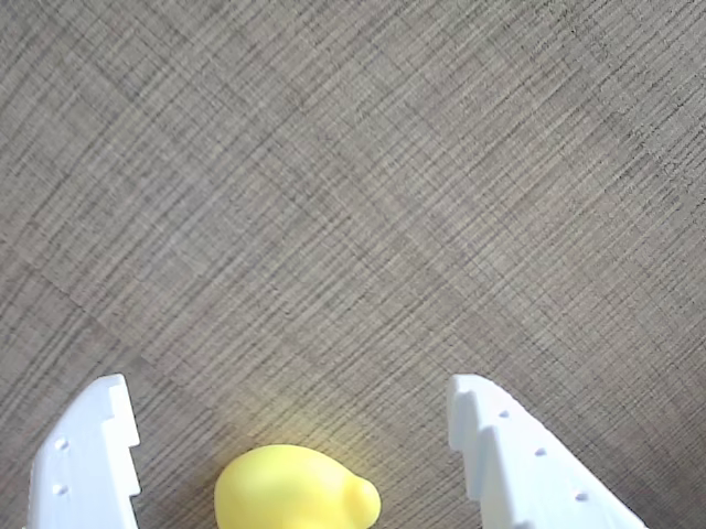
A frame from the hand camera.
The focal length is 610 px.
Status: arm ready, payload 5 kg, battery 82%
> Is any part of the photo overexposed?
Yes, near the bottom edge
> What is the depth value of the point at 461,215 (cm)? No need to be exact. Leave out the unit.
10
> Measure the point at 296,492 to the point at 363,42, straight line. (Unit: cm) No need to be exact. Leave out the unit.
8
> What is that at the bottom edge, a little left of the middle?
It is a smooth, rounded yellow object with a small nub on its right side.
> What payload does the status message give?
5 kg
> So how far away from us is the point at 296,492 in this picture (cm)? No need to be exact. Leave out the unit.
10
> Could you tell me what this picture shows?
Two white gripper jaws are on either side of a rounded yellow object on a grey-brown surface with a crosshatched pattern.
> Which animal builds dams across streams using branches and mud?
The beaver
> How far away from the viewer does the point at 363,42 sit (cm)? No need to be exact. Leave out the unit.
9
